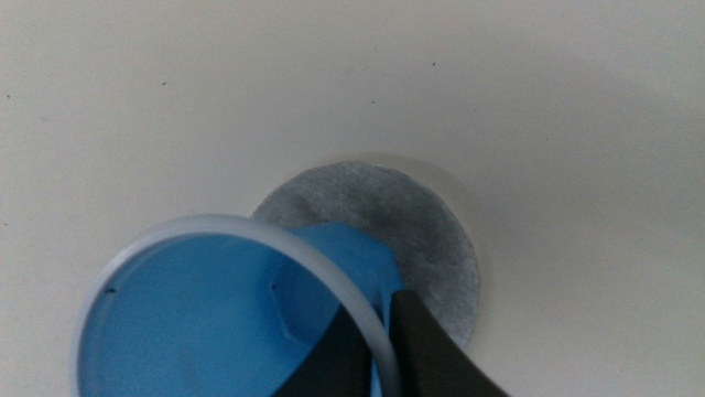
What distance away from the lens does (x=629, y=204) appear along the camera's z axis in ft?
0.574

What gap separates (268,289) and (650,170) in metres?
0.141

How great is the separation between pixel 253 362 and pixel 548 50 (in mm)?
152

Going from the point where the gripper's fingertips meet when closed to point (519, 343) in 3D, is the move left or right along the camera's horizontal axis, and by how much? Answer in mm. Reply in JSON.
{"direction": "right", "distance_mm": 53}

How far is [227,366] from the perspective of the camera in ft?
0.516

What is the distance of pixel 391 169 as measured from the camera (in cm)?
17.8

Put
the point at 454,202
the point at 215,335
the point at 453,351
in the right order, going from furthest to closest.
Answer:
the point at 454,202
the point at 215,335
the point at 453,351

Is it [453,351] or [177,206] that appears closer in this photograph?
[453,351]

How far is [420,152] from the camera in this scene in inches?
7.19

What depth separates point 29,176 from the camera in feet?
0.645

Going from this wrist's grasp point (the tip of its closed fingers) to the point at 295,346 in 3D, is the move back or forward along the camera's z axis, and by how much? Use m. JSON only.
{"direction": "forward", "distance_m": 0.054}

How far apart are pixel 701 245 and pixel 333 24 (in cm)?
15.3

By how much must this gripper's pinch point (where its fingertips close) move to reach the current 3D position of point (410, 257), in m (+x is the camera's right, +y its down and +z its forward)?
(0.015, -0.012, 0.055)

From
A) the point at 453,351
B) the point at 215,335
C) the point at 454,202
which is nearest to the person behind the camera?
the point at 453,351

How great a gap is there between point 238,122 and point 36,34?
0.309ft

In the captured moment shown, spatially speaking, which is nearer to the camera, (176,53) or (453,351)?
(453,351)

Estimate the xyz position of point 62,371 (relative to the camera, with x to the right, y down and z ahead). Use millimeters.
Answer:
(-105, 63, 186)

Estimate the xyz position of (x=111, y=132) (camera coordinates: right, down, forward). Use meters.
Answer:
(-0.091, -0.027, 0.196)

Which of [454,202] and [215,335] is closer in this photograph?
[215,335]

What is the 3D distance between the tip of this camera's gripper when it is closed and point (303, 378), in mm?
42

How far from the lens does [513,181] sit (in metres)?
0.179

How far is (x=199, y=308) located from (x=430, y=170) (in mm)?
92

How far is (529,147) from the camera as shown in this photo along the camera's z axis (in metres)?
0.180

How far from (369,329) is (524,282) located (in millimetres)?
97

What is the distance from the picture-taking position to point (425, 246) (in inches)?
6.85

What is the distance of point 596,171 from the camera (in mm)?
177

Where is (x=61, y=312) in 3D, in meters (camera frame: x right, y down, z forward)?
(-0.107, 0.042, 0.189)
